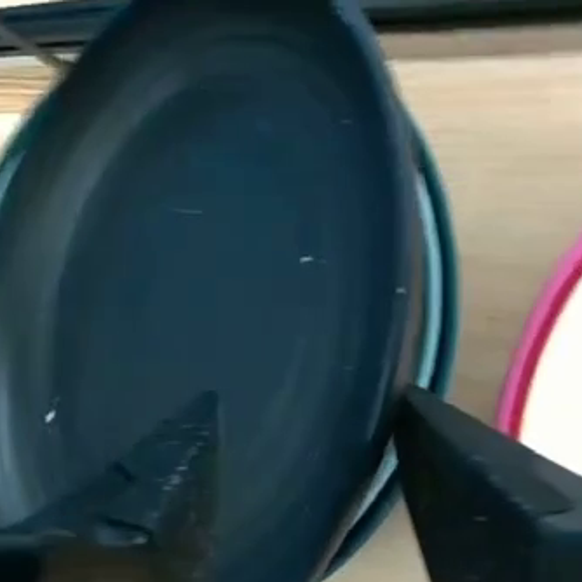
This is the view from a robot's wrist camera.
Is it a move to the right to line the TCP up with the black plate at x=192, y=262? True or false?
false

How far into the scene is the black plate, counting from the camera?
18.3cm

